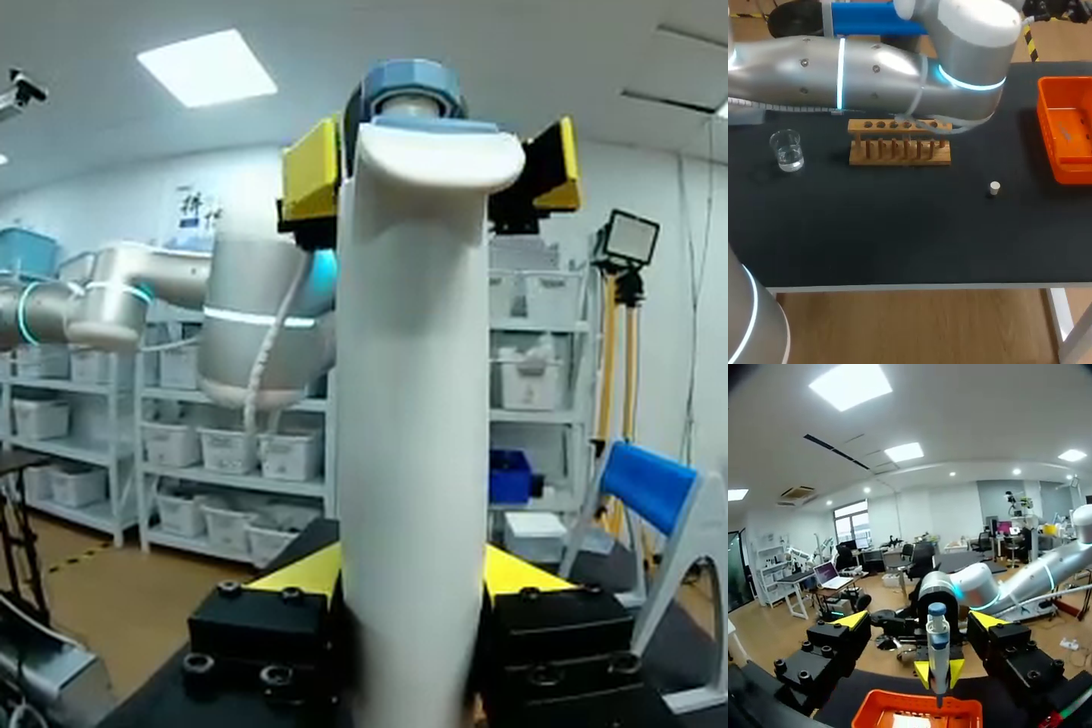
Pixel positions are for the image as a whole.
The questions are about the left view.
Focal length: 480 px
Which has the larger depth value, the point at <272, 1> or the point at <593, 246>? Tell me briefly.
The point at <593, 246> is farther.

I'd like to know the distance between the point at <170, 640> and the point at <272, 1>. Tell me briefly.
roughly 2.67 m

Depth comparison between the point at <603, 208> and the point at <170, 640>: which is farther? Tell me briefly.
The point at <603, 208>, I'd say.

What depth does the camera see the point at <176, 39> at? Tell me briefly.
Looks like 1.82 m.

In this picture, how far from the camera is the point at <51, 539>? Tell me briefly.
2.38 m.

